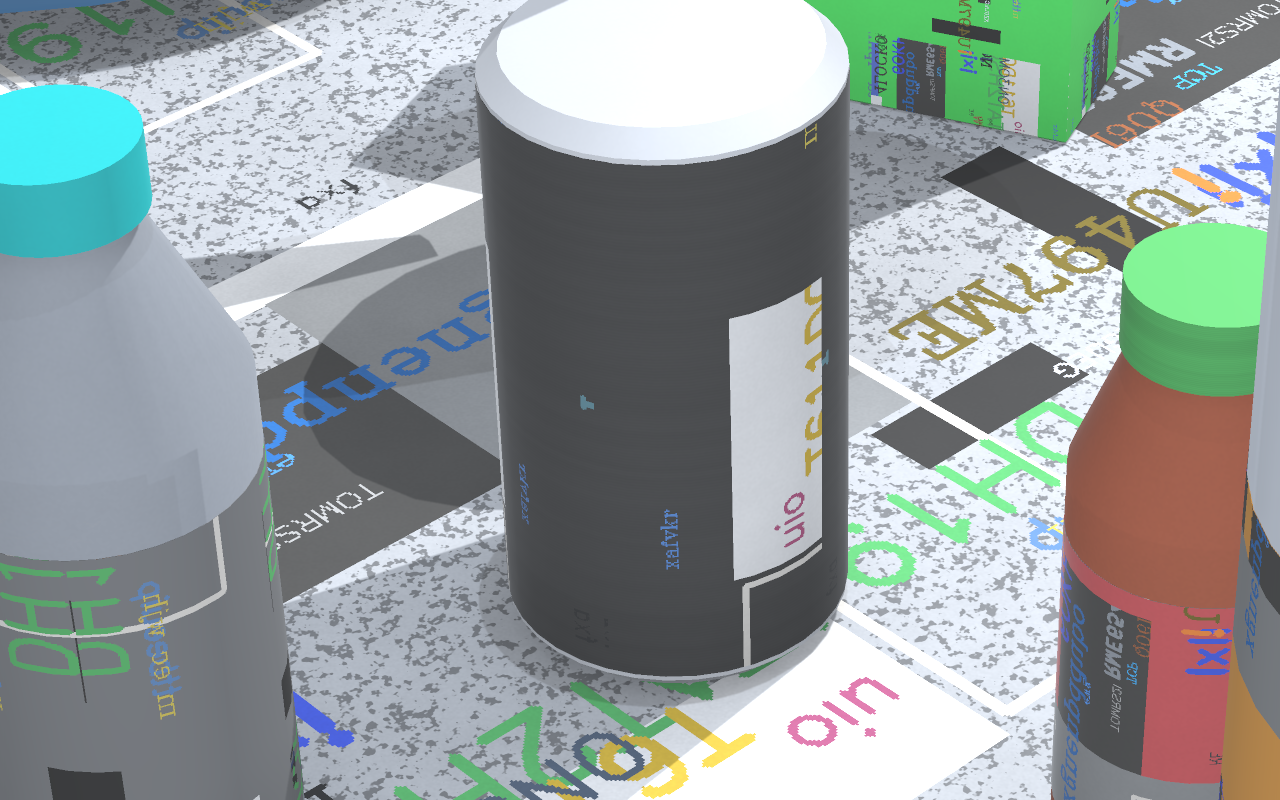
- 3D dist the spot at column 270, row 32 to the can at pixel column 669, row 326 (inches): 11.4
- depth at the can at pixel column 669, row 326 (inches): 24.5
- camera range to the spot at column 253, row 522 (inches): 22.9
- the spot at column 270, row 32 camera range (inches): 34.7
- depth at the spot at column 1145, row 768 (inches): 23.4
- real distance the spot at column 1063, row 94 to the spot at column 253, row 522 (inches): 11.9
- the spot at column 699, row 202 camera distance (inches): 23.9
